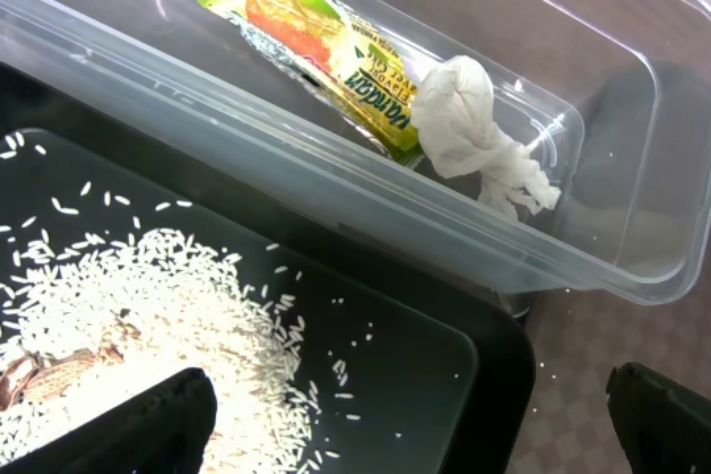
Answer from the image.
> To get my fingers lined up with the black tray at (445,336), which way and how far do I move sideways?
Right: 20 mm
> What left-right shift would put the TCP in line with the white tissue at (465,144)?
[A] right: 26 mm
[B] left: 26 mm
[A]
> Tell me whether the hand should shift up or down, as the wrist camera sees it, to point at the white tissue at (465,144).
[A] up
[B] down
[A]
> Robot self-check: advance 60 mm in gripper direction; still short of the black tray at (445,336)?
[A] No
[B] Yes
[B]
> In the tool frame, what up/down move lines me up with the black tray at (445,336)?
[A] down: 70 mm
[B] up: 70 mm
[A]
